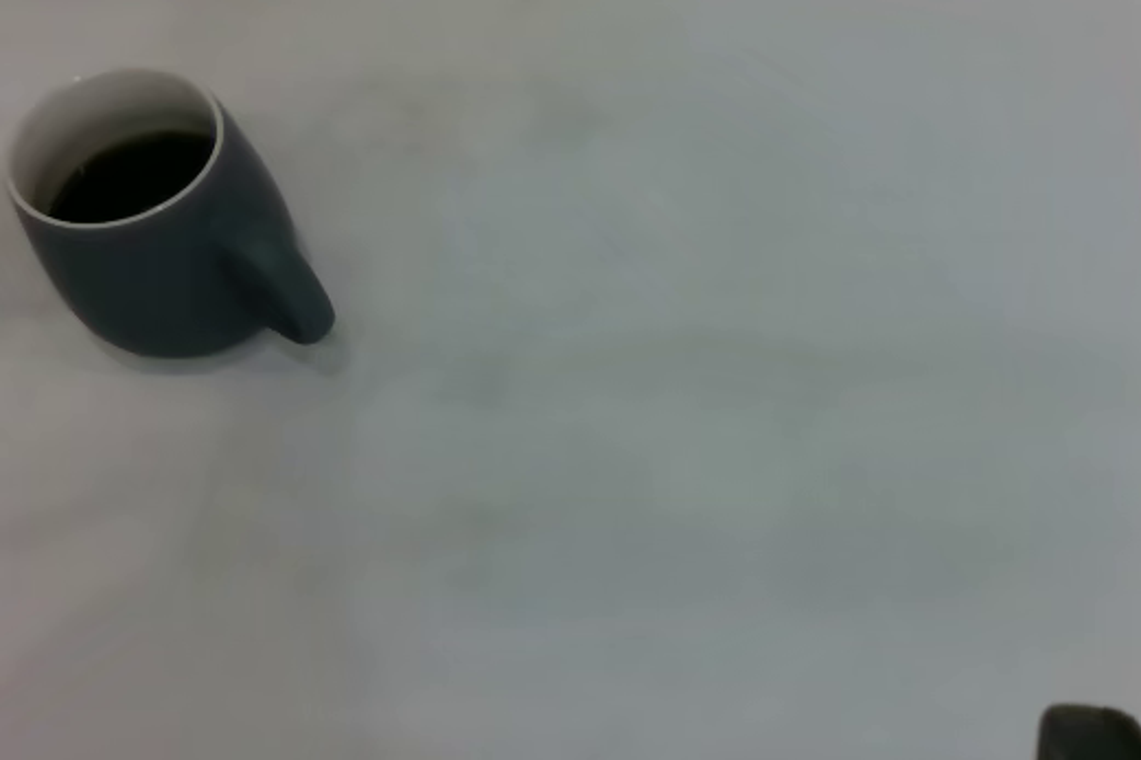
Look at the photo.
The true width of the cup is 9.1 centimetres.
The z-distance from the camera to the cup is 48.7 centimetres.
